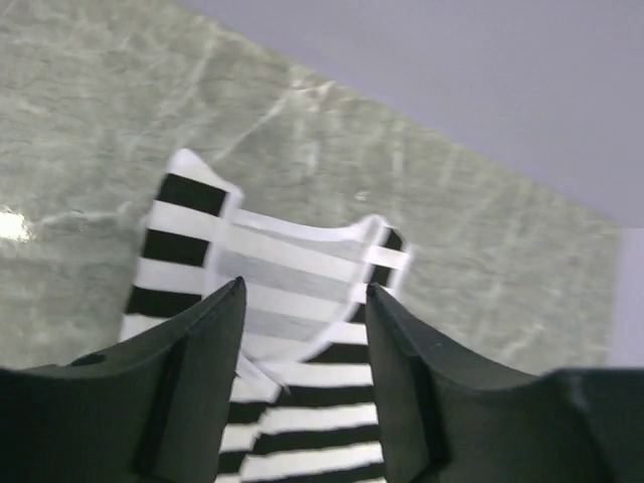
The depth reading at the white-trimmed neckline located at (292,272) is 329 mm.
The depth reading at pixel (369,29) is 277 mm.
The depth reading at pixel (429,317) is 425 mm.
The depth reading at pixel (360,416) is 376 mm.
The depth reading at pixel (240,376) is 307 mm.
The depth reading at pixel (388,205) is 387 mm.
